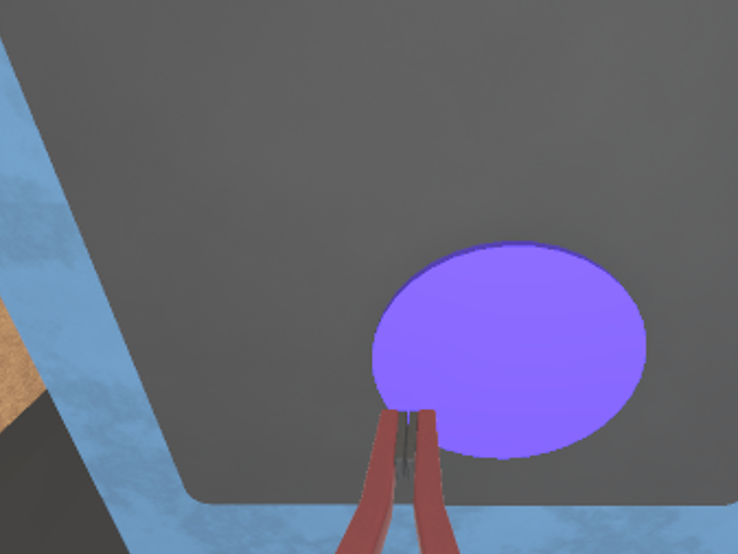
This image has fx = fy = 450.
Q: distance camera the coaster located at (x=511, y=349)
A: about 16.1 cm
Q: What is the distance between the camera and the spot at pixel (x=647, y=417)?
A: about 17.4 cm
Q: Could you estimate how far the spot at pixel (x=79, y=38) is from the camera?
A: about 13.1 cm
